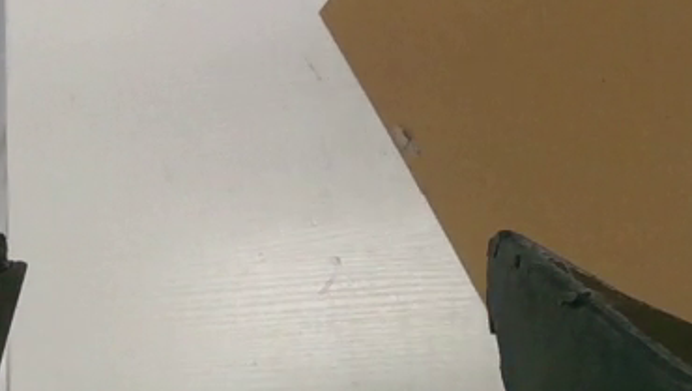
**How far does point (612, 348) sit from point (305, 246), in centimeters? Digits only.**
38

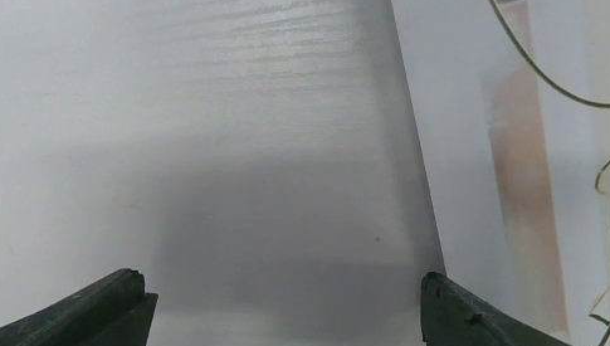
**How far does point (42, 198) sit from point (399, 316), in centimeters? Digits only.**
11

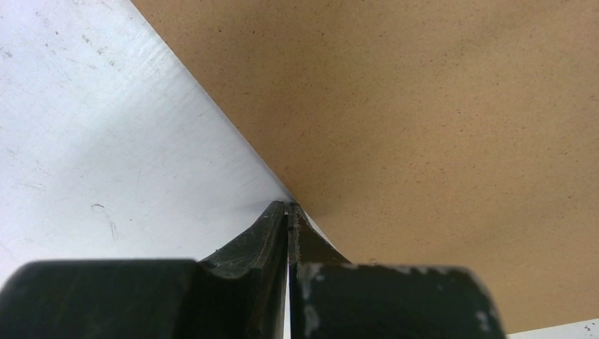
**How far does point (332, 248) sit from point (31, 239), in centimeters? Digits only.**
15

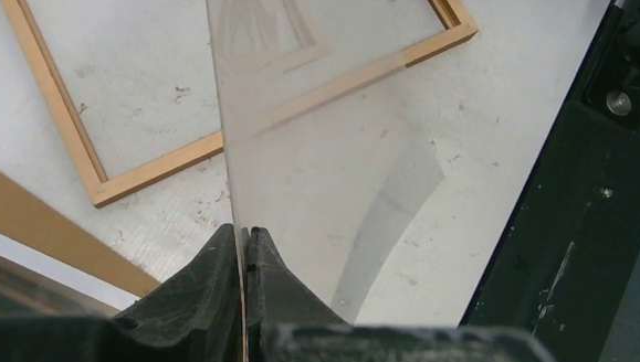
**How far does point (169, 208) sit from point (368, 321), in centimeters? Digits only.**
22

